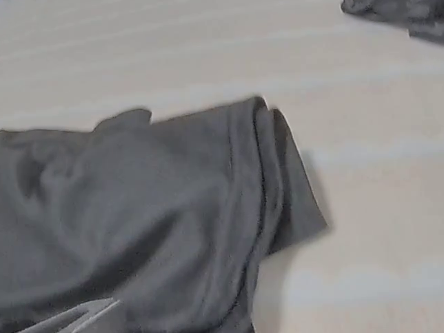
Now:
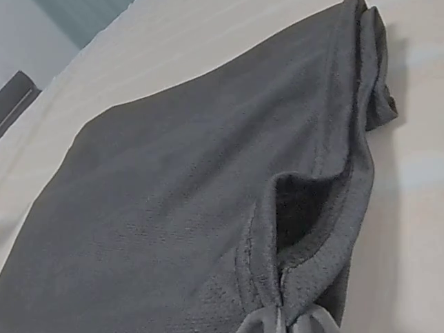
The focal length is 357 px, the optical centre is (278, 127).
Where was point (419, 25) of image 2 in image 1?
[357, 120]
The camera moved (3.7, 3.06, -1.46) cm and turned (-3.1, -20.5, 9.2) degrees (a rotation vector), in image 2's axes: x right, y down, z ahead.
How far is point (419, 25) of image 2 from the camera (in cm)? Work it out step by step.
Match in image 1: (357, 120)
Lens distortion: too large to triangulate
Depth ≈ 20.1 cm
